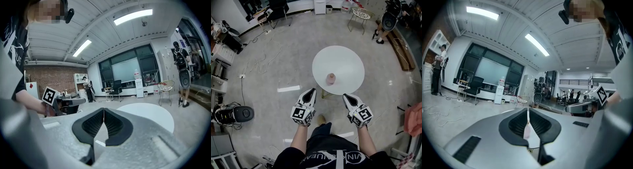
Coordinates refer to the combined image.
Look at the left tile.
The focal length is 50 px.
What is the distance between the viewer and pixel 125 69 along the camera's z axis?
2748 mm

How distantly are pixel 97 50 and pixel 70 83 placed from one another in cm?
262.2

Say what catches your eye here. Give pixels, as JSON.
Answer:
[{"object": "table", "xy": [148, 115]}]

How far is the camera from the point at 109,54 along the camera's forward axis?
280.5cm

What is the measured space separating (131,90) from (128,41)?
2.594 metres

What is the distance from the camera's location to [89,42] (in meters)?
1.473

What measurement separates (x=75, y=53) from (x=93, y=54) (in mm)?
1317

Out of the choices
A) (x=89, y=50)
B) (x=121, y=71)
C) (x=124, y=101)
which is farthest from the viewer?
(x=121, y=71)

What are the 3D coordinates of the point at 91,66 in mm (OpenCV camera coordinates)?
(-1034, -1349, 3690)

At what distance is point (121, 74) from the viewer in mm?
2920

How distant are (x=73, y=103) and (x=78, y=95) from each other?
119.34 inches

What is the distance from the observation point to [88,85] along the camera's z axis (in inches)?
110.18

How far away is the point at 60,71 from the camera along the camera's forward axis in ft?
7.704

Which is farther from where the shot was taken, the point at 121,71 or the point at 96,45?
the point at 121,71

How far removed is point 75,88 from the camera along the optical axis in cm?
301.5

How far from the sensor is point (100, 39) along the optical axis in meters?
1.770

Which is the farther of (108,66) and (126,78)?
(108,66)

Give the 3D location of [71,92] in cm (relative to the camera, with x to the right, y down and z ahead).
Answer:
(-209.5, 55.5, 279.7)
